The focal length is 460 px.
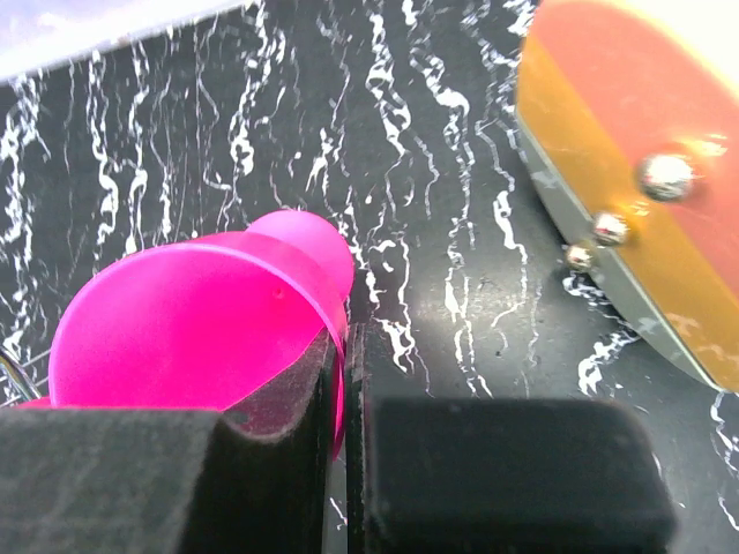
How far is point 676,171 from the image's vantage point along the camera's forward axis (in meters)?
0.170

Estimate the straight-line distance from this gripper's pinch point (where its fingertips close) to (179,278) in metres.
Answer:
0.070

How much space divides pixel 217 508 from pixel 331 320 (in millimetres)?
92

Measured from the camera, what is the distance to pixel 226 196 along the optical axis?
467 mm

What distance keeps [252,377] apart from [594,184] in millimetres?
206

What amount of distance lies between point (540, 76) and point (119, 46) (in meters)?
0.517

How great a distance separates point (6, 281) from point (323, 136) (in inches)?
16.25

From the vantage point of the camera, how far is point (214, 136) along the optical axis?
483 millimetres

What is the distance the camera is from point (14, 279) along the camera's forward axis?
522 millimetres

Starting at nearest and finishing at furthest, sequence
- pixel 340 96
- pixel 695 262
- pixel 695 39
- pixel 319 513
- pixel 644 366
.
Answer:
pixel 319 513, pixel 695 39, pixel 695 262, pixel 644 366, pixel 340 96

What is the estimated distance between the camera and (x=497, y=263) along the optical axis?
0.390 metres

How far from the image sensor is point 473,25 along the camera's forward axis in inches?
16.85

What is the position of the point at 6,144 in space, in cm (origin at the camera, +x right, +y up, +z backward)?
(-45.3, 17.0, -55.9)

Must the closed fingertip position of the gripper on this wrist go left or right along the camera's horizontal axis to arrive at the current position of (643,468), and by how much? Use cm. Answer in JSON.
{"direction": "right", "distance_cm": 2.7}

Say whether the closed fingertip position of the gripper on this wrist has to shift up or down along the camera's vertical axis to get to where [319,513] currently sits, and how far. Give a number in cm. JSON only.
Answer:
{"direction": "down", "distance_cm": 3.5}

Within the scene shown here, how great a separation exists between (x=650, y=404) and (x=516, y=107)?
0.245m

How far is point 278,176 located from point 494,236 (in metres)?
0.220

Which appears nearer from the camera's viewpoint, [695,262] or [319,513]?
[319,513]

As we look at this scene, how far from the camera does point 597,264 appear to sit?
0.317 metres

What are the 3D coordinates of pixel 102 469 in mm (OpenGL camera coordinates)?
(-18, -13, -31)

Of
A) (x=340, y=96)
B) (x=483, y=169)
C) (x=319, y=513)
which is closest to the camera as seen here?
(x=319, y=513)

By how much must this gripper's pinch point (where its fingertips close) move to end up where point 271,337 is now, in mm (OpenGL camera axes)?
(-35, -8, -48)

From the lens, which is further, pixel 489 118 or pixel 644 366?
pixel 489 118

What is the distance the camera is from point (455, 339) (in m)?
0.389

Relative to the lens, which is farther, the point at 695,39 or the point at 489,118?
the point at 489,118

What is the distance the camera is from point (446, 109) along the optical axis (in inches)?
16.63

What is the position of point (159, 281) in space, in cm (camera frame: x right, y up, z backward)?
(-7.6, 0.0, -16.4)
